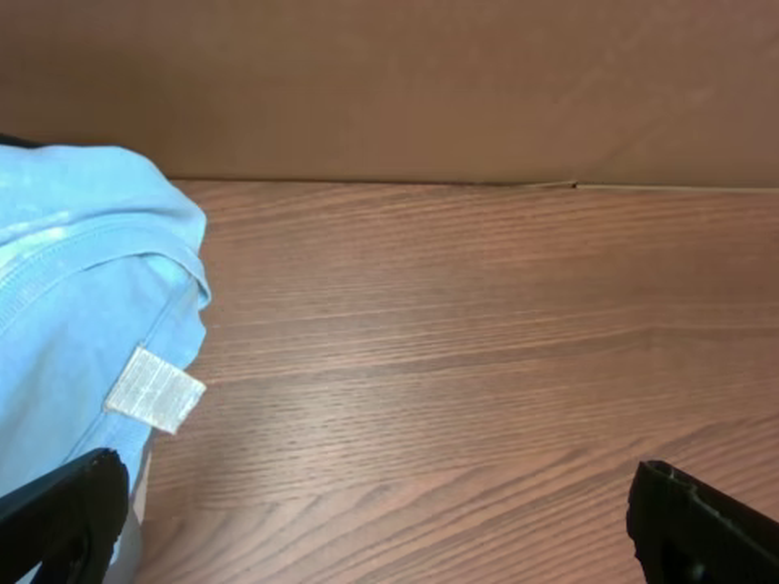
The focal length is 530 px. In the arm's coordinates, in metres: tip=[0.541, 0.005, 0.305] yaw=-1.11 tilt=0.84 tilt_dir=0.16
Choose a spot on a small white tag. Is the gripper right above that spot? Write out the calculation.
Small white tag: pixel (154, 396)
Where the gripper would land: (238, 477)
Offset right in the picture ≈ -0.052 m
Offset up in the picture ≈ 0.033 m
Picture right, in the arm's axes = (cos(yaw), sin(yaw)) = (cos(-1.11), sin(-1.11)) = (0.445, -0.896)
Picture up, in the arm's axes = (-sin(yaw), cos(yaw)) = (0.896, 0.445)
Move = offset right × picture right + offset up × picture up = -0.052 × (0.445, -0.896) + 0.033 × (0.896, 0.445) = (0.006, 0.061) m
Goal = tip + move = (0.541, 0.005) + (0.006, 0.061) = (0.547, 0.066) m
Length of the move = √(0.006² + 0.061²) = 0.061 m
Lined up (within 0.02 m)? 0.061 ≥ 0.02, so no
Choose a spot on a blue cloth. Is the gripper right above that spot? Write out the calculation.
Blue cloth: pixel (31, 268)
Where the gripper would land: (238, 477)
Offset right in the picture ≈ -0.104 m
Offset up in the picture ≈ 0.080 m
Picture right, in the arm's axes = (cos(yaw), sin(yaw)) = (cos(-1.11), sin(-1.11)) = (0.445, -0.896)
Picture up, in the arm's axes = (-sin(yaw), cos(yaw)) = (0.896, 0.445)
Move = offset right × picture right + offset up × picture up = -0.104 × (0.445, -0.896) + 0.080 × (0.896, 0.445) = (0.025, 0.129) m
Goal = tip + move = (0.541, 0.005) + (0.025, 0.129) = (0.566, 0.134) m
Length of the move = √(0.025² + 0.129²) = 0.131 m
Lined up (within 0.02 m)? 0.131 ≥ 0.02, so no
